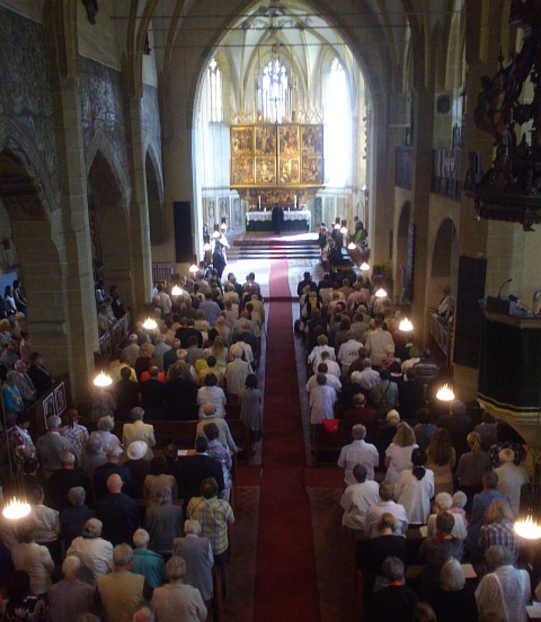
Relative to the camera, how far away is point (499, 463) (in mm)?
8180

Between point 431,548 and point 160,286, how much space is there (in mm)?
12492

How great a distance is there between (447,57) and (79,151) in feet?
29.1

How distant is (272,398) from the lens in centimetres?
1409

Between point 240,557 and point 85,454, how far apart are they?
2.32m

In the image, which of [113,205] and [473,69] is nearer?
[473,69]

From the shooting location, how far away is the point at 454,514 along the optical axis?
6793 millimetres

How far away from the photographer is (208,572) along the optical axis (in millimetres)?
6602

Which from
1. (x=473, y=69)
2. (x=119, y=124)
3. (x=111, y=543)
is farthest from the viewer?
(x=119, y=124)

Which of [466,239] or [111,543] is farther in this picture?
[466,239]

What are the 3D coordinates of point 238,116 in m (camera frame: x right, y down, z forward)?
(-1.53, -9.25, 32.62)

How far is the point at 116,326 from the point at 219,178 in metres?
20.4

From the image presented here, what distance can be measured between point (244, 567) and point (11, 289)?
13.2 meters

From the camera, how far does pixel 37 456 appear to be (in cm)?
899

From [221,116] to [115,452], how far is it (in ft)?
96.7

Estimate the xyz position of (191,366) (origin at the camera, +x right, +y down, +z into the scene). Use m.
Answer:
(-1.34, 0.94, 11.66)

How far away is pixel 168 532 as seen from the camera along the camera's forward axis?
23.3ft

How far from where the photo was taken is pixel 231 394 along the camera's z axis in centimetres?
1189

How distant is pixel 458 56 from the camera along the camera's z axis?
52.6 ft

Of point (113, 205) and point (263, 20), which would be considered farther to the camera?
point (263, 20)

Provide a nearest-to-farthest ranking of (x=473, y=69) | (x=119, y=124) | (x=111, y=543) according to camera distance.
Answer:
1. (x=111, y=543)
2. (x=473, y=69)
3. (x=119, y=124)

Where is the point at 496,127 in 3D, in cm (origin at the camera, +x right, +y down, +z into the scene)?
(220, -178, 669)

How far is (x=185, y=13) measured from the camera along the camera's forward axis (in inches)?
865
